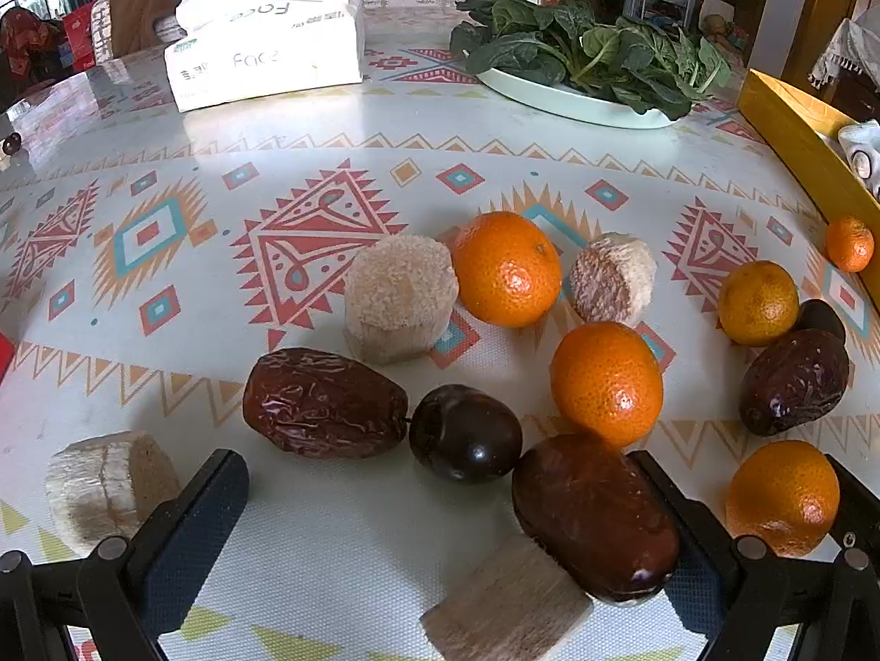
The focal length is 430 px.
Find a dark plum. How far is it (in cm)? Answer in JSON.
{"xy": [464, 431], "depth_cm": 9.5}
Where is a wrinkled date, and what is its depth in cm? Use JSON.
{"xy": [322, 403], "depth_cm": 10.0}
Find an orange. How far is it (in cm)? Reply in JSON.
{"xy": [605, 382], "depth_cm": 9.8}
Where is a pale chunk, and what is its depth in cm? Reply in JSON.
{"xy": [505, 621], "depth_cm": 7.3}
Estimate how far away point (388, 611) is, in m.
0.091
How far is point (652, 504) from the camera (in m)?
0.076
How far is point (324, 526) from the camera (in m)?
0.104
